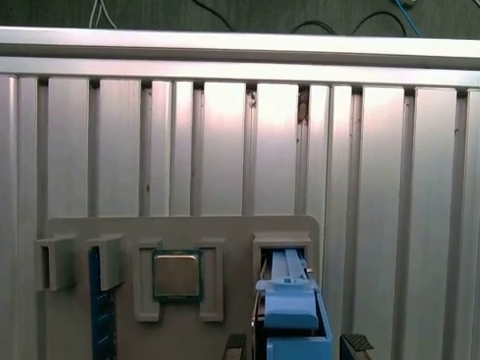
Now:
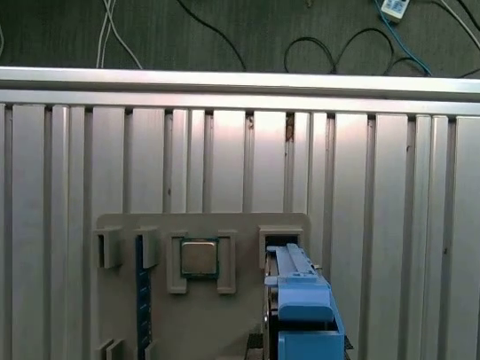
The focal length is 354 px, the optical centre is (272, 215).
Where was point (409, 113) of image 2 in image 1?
[458, 87]
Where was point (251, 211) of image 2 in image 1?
[252, 213]
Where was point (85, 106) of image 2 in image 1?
[38, 77]
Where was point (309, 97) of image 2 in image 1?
[328, 66]
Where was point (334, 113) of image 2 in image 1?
[361, 86]
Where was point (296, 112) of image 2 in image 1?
[312, 85]
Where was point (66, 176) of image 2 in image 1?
[14, 167]
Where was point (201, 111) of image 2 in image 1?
[189, 83]
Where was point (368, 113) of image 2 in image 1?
[405, 87]
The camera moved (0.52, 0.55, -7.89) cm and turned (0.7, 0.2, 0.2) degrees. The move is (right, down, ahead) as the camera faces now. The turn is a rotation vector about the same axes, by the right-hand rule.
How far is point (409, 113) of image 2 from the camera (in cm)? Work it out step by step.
In image 1: (458, 87)
Lens distortion: small
Without the rotation = (458, 87) rotated by (-0.7, -0.2, -0.2) degrees = (455, 91)
Disparity in x = 455 - 409 = 46 px
Pixels from centre = 455 - 272 = 183 px
Depth = (focal length * move right - pixels from centre * move ahead) / disparity = (354 * 0.52 - 183 * (-7.89)) / 46 = (184.08 - (-1443.87)) / 46 = 1627.95 / 46 = 35.4 cm
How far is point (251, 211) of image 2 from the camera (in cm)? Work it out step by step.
In image 1: (252, 213)
Lens distortion: small
Without the rotation = (252, 213) rotated by (-0.7, -0.2, -0.2) degrees = (251, 217)
Disparity in y = 217 - 211 = 6 px, too small to triangulate
Depth ~ 34.9 cm
